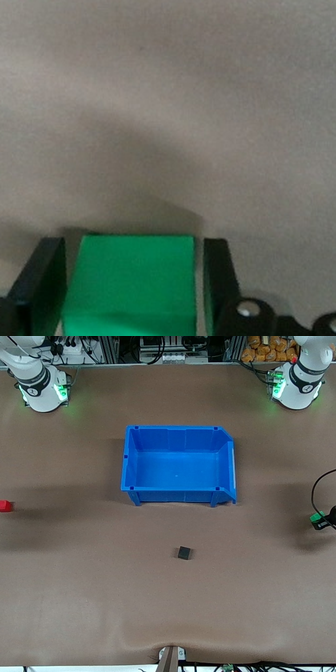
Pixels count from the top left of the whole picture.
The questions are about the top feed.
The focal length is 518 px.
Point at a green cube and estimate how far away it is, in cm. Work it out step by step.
Position in the image: (132, 301)
Endpoints: (61, 320), (195, 320)
Span in the image = 195 - 61 = 134 px
Actual span: about 3.3 cm
Distance from the camera = focal length * actual span / span in the image = 518 * 3.3 / 134 = 12.8 cm
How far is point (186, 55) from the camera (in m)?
0.143
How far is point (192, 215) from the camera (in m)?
0.159
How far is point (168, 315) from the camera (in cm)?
12.6
